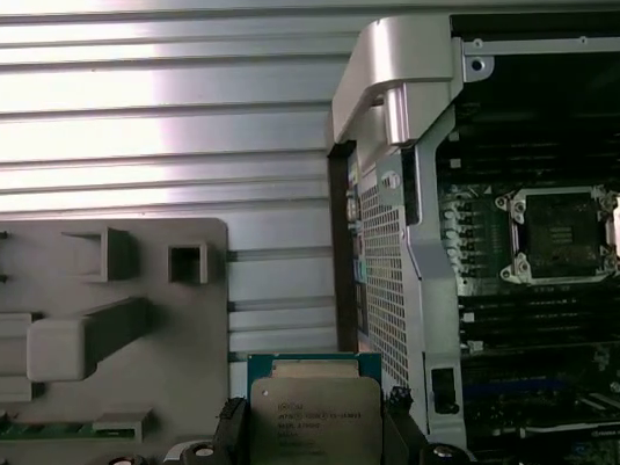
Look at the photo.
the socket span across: 6 centimetres
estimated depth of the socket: 36 centimetres
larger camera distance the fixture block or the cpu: the fixture block
